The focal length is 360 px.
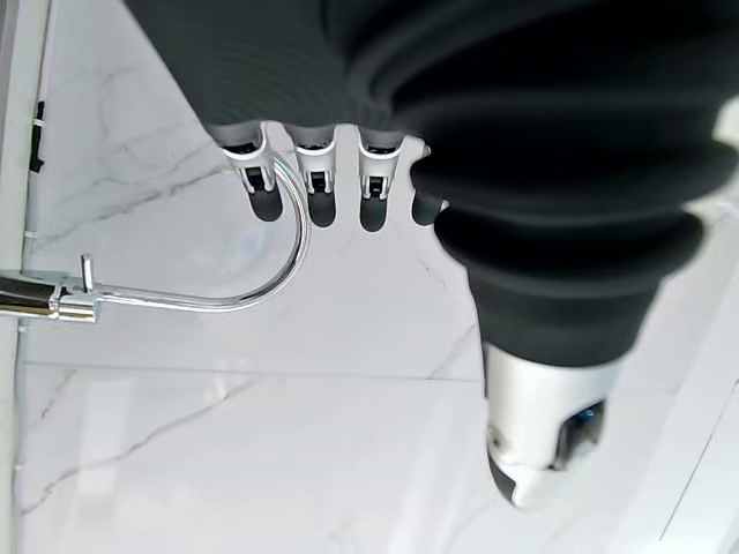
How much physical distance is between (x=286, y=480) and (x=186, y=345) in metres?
0.332

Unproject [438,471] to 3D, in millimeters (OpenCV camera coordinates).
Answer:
(151, 414, 848)

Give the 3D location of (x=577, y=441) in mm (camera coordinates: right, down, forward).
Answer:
(49, 35, 85)

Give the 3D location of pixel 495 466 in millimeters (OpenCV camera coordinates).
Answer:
(42, 58, 123)

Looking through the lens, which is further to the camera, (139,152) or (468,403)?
(468,403)

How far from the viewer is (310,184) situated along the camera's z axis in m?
0.147

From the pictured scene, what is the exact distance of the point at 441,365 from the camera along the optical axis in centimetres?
76.8

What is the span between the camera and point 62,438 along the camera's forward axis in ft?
1.677

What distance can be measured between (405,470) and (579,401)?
0.818 metres

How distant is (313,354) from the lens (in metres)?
0.643

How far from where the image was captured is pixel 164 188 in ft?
1.610

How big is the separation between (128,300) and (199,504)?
411 mm

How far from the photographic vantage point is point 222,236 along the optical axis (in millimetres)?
538

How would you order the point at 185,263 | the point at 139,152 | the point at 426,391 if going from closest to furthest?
the point at 139,152 → the point at 185,263 → the point at 426,391

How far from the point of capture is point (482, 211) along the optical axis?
2.46 inches

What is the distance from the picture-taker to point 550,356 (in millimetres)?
70

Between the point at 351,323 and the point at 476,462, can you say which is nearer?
the point at 351,323

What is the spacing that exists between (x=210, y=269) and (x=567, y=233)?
1.843 feet

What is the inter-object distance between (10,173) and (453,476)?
0.955 m

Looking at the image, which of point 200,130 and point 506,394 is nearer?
point 506,394

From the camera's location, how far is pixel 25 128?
0.393 metres

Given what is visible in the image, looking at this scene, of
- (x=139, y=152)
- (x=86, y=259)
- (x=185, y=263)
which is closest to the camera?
(x=86, y=259)

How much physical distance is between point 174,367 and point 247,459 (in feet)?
0.724
